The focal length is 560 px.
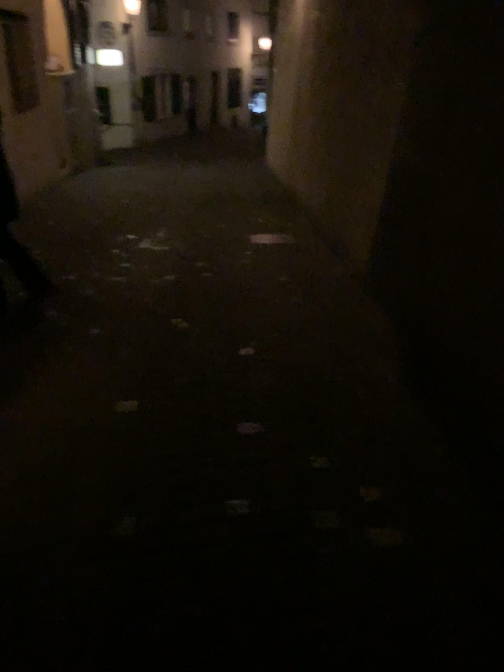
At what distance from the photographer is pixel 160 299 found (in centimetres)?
433

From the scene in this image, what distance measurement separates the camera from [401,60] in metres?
3.50

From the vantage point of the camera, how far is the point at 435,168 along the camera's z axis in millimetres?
2510

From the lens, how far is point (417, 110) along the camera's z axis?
9.92 ft

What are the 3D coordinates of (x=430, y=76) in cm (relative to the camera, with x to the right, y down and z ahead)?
(89, -126, 278)

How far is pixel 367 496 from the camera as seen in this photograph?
205cm

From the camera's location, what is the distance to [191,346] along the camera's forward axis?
3.45m

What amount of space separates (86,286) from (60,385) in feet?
6.05

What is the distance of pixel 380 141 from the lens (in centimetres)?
398

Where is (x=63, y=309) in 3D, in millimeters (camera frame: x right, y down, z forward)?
(-1358, -137, 4035)

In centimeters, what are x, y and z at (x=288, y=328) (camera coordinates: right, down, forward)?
(25, 0, 371)

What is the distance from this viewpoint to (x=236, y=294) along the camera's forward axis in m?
4.44

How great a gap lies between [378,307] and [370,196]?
0.85m

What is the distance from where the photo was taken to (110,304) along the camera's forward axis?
4.20 m
